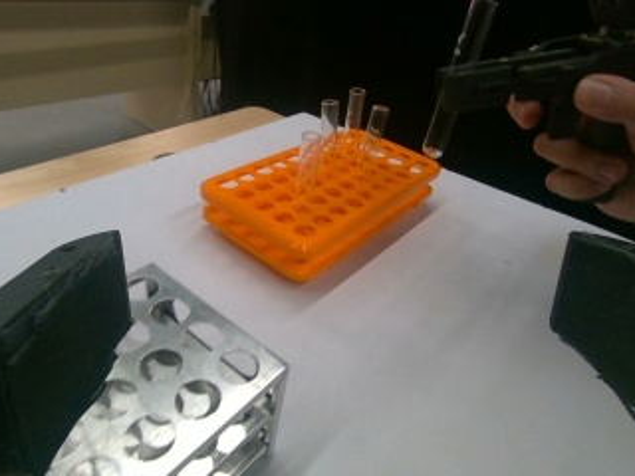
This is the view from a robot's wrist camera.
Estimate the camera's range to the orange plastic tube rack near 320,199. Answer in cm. 38.0 centimeters
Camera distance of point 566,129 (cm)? 28.2 centimeters
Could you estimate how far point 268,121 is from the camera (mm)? 682 millimeters
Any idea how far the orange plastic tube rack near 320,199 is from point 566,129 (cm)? 18.8 centimeters
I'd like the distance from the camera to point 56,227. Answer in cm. 36.1 centimeters
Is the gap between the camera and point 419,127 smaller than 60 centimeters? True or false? false
